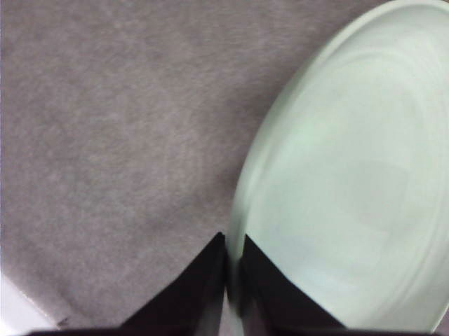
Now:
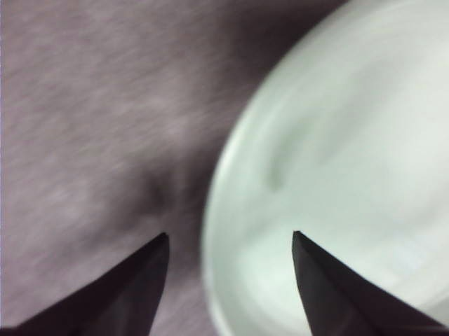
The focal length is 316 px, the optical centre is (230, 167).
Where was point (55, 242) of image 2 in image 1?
[48, 208]
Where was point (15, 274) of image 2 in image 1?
[21, 231]
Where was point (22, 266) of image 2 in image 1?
[26, 226]
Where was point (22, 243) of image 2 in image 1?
[27, 209]
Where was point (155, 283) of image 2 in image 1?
on the gripper
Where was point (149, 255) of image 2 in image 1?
on the gripper
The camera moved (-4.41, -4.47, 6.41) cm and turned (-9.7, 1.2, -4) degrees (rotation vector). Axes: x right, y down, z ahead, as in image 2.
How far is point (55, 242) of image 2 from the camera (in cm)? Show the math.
Match in image 1: (48, 208)
Lens distortion: small
With the camera's turn undone = (48, 208) rotated by (9.7, -1.2, 4) degrees = (39, 141)
Parallax in y = 141 - 242 = -101 px
Pixels from centre = 141 - 167 = -26 px
Depth = (focal length * move down - pixels from centre * move ahead) / parallax = (316 * (-4.47) - (-26) * 6.41) / (-101) = (-1412.52 - (-166.66)) / (-101) = -1245.86 / (-101) = 12.3 cm
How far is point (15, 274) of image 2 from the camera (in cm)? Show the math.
Match in image 1: (21, 231)
Lens distortion: small
With the camera's turn undone = (21, 231) rotated by (9.7, -1.2, 4) degrees = (13, 162)
Parallax in y = 162 - 274 = -112 px
Pixels from centre = 162 - 167 = -5 px
Depth = (focal length * move down - pixels from centre * move ahead) / parallax = (316 * (-4.47) - (-5) * 6.41) / (-112) = (-1412.52 - (-32.05)) / (-112) = -1380.47 / (-112) = 12.3 cm
